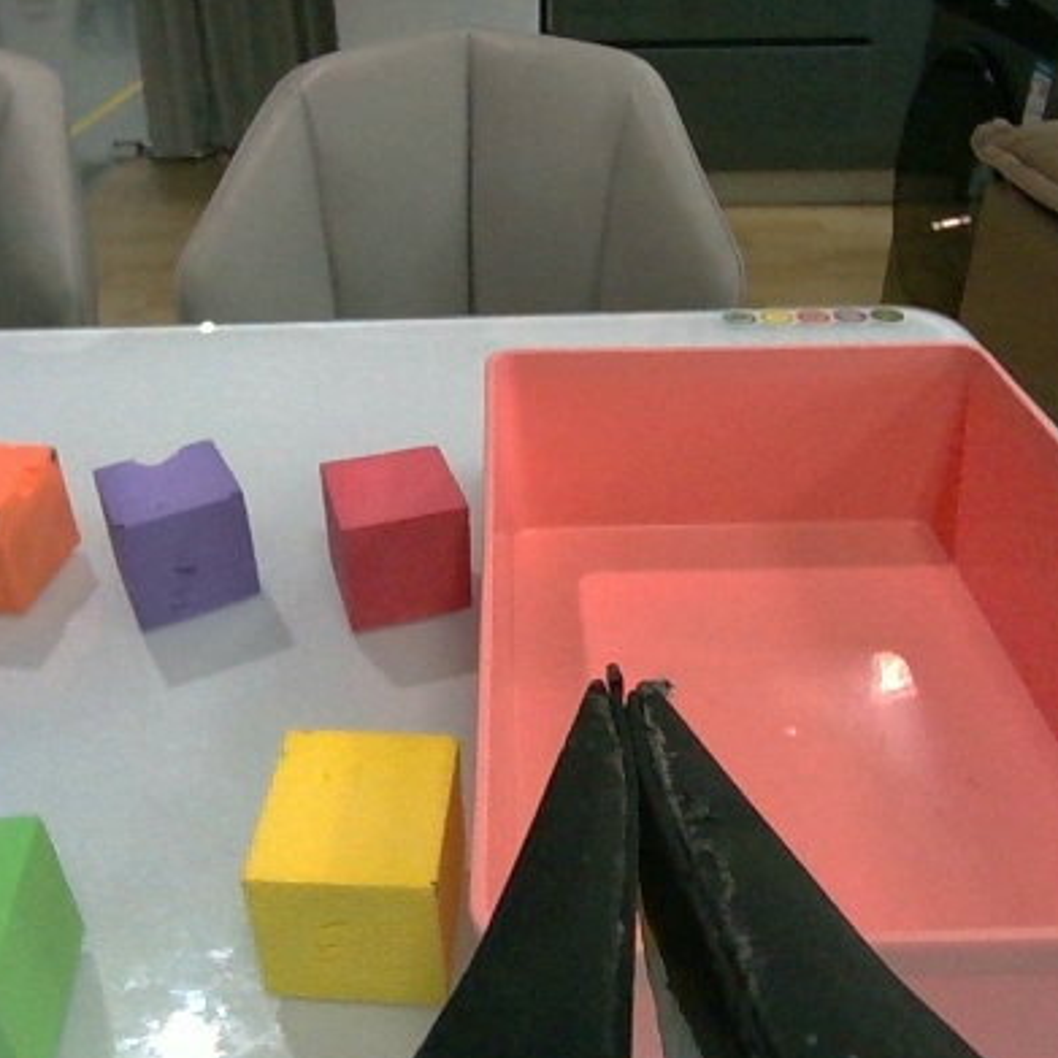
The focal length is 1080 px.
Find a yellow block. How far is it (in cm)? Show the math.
Pixel: (350, 880)
Edge pixels: (348, 1001), (359, 733)
Span in pixels = sqrt((359 - 348)^2 + (1001 - 733)^2) = 268 px
True span ≈ 8.5 cm
Depth = focal length * true span / span in pixels = 1080 * 8.5 / 268 = 34.3 cm
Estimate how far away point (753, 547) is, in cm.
56.2
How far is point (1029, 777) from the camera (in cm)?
42.9
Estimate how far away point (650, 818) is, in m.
0.082
